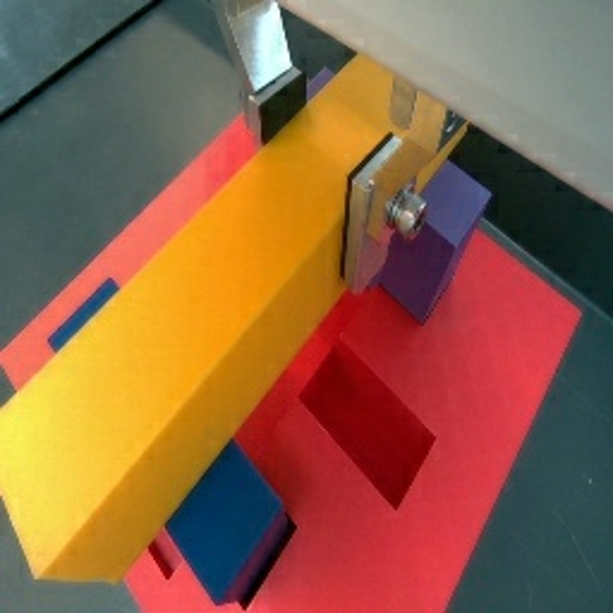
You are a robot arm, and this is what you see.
From the camera's viewpoint, the farther of pixel x=125, y=389 and pixel x=506, y=405 is pixel x=506, y=405.
Looking through the camera, pixel x=551, y=209 is about 26 centimeters away.
Of pixel x=609, y=357 and pixel x=408, y=341, the shallower in depth is pixel x=408, y=341.
The range from the camera to pixel x=247, y=190 is 12 centimeters.
The image puts pixel x=362, y=451 at a depth of 22 centimeters.
